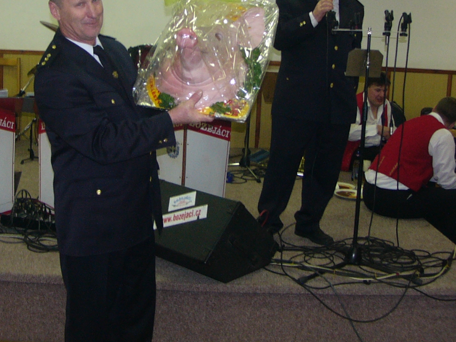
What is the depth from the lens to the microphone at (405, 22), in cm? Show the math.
Edges: (406, 12), (405, 36)
True size across the line of sight: about 12.8 cm
Size in the image = sqrt((406 - 405)^2 + (36 - 12)^2) = 24 px
Focal length: about 700 px
Depth = focal length * true size / size in the image = 700 * 12.8 / 24 = 373.3 cm
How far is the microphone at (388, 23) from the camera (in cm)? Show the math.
Edges: (389, 10), (387, 36)
True size across the line of sight: about 13.9 cm
Size in the image = sqrt((389 - 387)^2 + (36 - 10)^2) = 26 px
Depth = focal length * true size / size in the image = 700 * 13.9 / 26 = 374.2 cm
